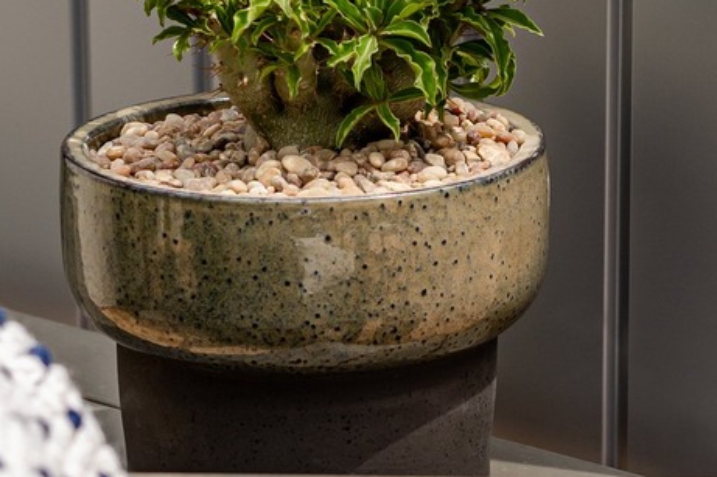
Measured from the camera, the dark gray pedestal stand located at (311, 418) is 74.3 inches away.
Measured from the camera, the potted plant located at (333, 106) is 75.8 inches away.
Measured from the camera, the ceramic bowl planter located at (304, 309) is 72.5 inches away.
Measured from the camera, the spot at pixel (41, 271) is 98.4 inches away.
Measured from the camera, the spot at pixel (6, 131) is 98.4 inches away.
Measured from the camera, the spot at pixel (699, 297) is 83.1 inches away.
